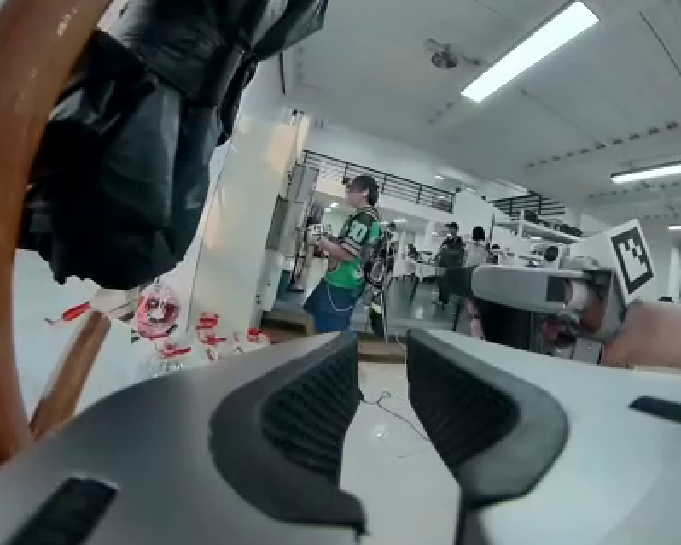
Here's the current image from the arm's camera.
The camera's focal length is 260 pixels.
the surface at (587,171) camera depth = 2.448 metres
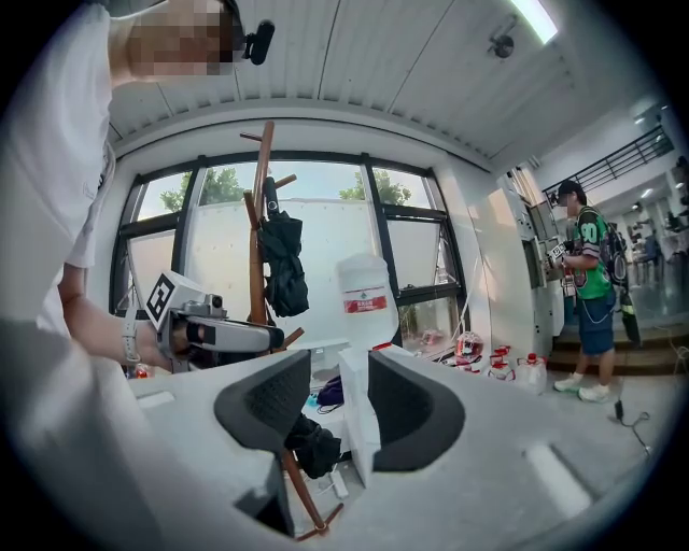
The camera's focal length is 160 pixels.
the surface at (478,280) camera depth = 1.272 metres
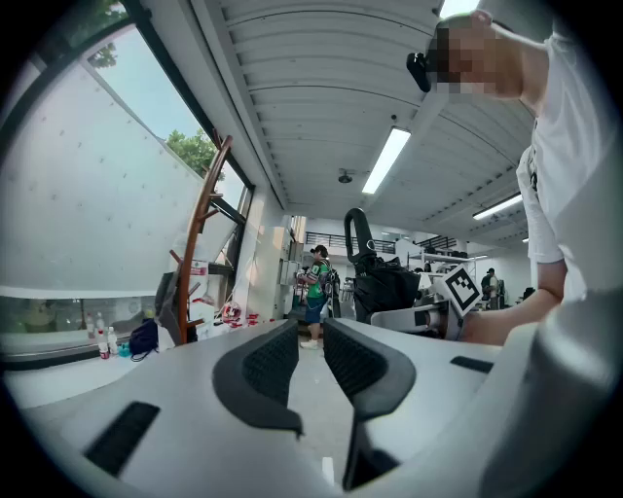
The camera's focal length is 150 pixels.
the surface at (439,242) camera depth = 4.769 metres
